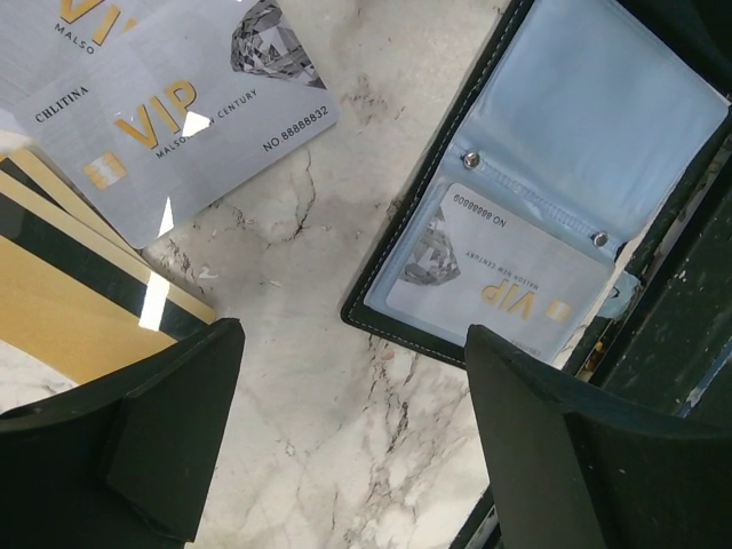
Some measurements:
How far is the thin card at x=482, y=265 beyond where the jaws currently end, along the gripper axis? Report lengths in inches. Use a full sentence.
Only counting the approach direction, the thin card at x=482, y=265 is forward of the fingertip plane by 1.6 inches.

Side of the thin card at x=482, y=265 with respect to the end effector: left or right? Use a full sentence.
Relative to the gripper, the thin card at x=482, y=265 is on the right.

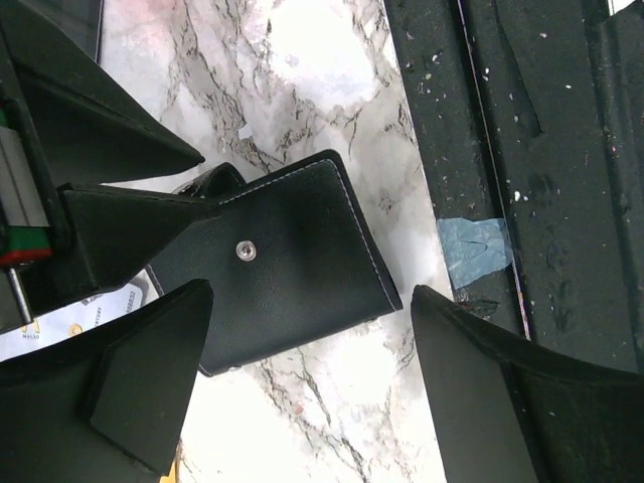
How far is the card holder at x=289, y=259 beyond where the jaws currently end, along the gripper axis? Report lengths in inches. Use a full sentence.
Only counting the approach direction, the card holder is forward of the fingertip plane by 0.8 inches.

